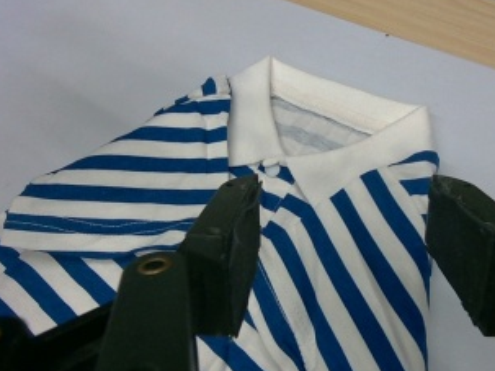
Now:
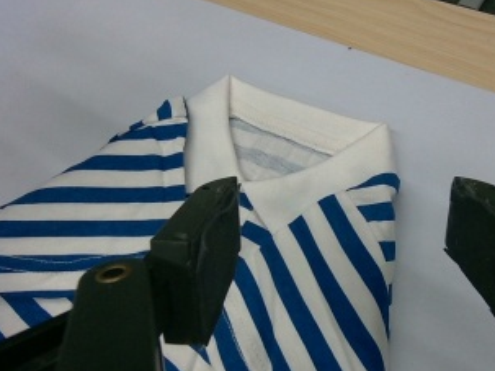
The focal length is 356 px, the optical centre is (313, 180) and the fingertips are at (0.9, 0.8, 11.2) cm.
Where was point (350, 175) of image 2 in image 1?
[390, 153]
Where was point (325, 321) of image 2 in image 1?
[368, 287]
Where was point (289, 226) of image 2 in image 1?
[331, 199]
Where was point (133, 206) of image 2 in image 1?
[177, 176]
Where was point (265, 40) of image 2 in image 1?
[303, 25]
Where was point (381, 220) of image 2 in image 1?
[423, 194]
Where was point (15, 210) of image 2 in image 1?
[67, 174]
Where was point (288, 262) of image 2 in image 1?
[330, 232]
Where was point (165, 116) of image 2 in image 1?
[210, 92]
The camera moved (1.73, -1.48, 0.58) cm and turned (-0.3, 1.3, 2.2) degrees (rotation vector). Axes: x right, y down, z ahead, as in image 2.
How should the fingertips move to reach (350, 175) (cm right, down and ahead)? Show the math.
Match in image 1: (390, 153)
Lens distortion: small
Corrected for the turn = (390, 153) rotated by (0.3, -1.3, -2.2) degrees = (380, 148)
Parallax in x = 380 − 350 = 30 px
Pixels from centre = 380 − 313 = 67 px
Depth = (focal length × move right − pixels from centre × move ahead) ÷ parallax = (356 × 1.73 − 67 × 0.58) ÷ 30 = (615.88 − 38.86) ÷ 30 = 577.02 ÷ 30 = 19.2 cm
Right of the camera = (x − centre x) × depth ÷ focal length = (350 − 313) × 19.2 ÷ 356 = 2.0 cm
Down from the camera = (y − centre y) × depth ÷ focal length = (175 − 180) × 19.2 ÷ 356 = -0.3 cm
From the fingertips = (right, down, depth) − fingertips = (2.0, -0.3, 19.2) − (0.9, 0.8, 11.2) = (1.1, -1.1, 8.0) cm
Between the fingers? no
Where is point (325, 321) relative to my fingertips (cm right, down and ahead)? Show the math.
Match in image 1: (368, 287)
Lens distortion: small
Corrected for the turn = (368, 287) rotated by (0.3, -1.3, -2.2) degrees = (364, 283)
Parallax in x = 364 − 325 = 39 px
Pixels from centre = 364 − 313 = 51 px
Depth = (focal length × move right − pixels from centre × move ahead) ÷ parallax = (356 × 1.73 − 51 × 0.58) ÷ 39 = (615.88 − 29.58) ÷ 39 = 586.3 ÷ 39 = 15.0 cm
Right of the camera = (x − centre x) × depth ÷ focal length = (325 − 313) × 15.0 ÷ 356 = 0.5 cm
Down from the camera = (y − centre y) × depth ÷ focal length = (321 − 180) × 15.0 ÷ 356 = 5.9 cm
From the fingertips = (right, down, depth) − fingertips = (0.5, 5.9, 15.0) − (0.9, 0.8, 11.2) = (-0.4, 5.1, 3.8) cm
Between the fingers? no
